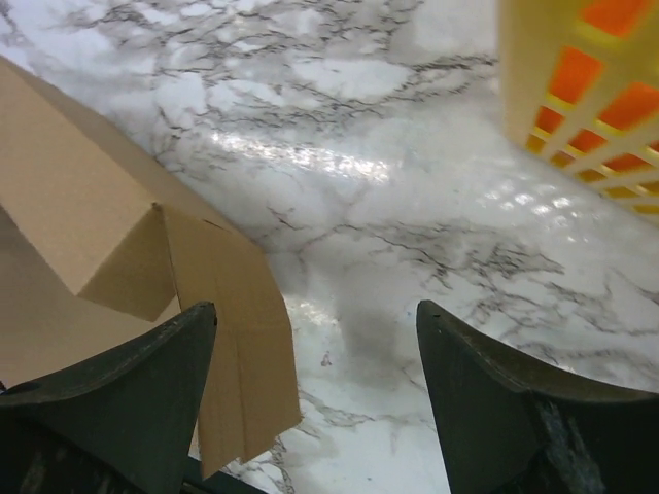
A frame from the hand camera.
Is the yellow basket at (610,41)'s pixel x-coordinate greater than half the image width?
yes

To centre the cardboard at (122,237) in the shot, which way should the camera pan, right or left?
left

